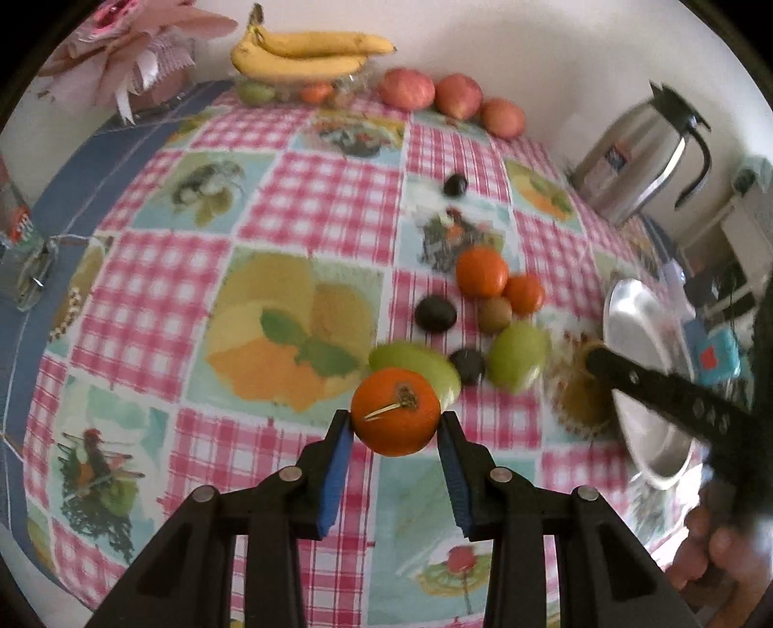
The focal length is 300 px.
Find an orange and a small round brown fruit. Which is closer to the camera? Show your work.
Orange: pixel (404, 430), depth ~ 10.6 cm
Small round brown fruit: pixel (495, 312), depth ~ 19.7 cm
Depths: 10.6 < 19.7
Closer to the camera: orange
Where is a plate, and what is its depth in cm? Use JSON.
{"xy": [640, 330], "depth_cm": 27.3}
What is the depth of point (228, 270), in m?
0.183
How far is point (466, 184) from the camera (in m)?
0.254
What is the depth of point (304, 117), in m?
0.271
